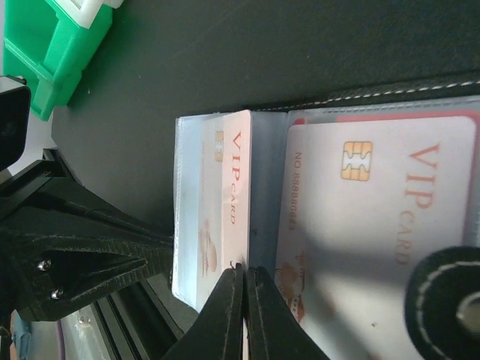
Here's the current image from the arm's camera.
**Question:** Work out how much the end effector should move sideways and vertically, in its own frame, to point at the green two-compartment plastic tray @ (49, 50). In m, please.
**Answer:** 0.204 m to the left; 0.062 m up.

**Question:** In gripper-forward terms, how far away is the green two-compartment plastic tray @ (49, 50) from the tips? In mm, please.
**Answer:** Approximately 258 mm.

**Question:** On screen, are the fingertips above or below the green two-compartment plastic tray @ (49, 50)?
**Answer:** Below.

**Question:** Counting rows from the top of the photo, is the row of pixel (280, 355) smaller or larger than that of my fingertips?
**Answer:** Larger.

